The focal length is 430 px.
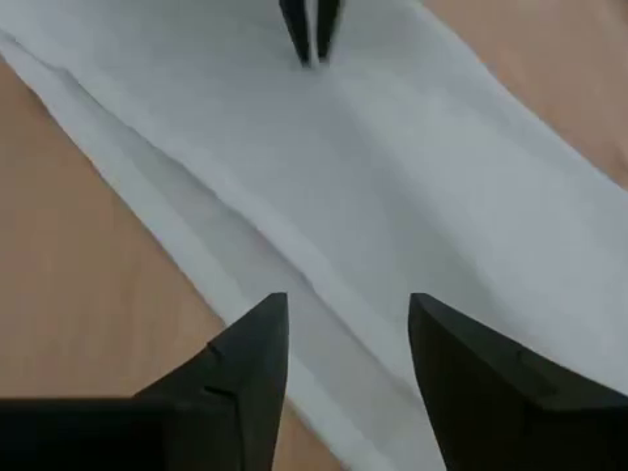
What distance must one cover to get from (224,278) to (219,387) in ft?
0.40

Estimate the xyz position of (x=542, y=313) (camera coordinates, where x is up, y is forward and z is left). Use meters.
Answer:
(-0.038, 0.207, -0.111)

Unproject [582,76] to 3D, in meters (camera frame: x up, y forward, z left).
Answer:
(0.117, 0.313, -0.198)

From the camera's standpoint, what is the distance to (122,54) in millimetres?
226

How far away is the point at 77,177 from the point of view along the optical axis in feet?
0.62

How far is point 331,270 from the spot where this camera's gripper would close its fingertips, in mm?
84

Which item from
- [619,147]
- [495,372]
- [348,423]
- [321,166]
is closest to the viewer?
[495,372]

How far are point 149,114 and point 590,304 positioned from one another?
243 mm

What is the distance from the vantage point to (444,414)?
0.08m

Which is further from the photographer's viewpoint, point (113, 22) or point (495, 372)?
point (113, 22)

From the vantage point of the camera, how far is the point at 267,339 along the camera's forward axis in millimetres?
78

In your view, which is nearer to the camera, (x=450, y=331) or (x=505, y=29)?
(x=450, y=331)

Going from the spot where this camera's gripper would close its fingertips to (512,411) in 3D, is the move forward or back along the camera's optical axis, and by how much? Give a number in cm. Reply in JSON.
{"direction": "back", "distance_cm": 4.7}

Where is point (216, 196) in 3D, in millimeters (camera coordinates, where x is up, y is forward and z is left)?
(18, 198, 46)

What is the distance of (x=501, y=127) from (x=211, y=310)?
208mm

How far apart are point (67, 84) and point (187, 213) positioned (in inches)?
3.76

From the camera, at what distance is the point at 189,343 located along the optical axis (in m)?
0.17

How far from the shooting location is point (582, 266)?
22.6cm

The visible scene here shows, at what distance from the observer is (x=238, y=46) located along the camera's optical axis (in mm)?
248

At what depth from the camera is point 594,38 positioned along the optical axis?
34.2cm

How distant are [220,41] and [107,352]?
183 millimetres

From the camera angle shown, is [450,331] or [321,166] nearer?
[450,331]

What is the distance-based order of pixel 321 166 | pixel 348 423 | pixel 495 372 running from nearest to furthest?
pixel 495 372
pixel 348 423
pixel 321 166

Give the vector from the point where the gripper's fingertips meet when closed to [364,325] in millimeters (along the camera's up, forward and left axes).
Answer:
(-20, 75, -13)

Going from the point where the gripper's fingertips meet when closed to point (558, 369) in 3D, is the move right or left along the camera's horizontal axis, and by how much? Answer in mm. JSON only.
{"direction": "right", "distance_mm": 31}

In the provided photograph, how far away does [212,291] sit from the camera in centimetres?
17.7
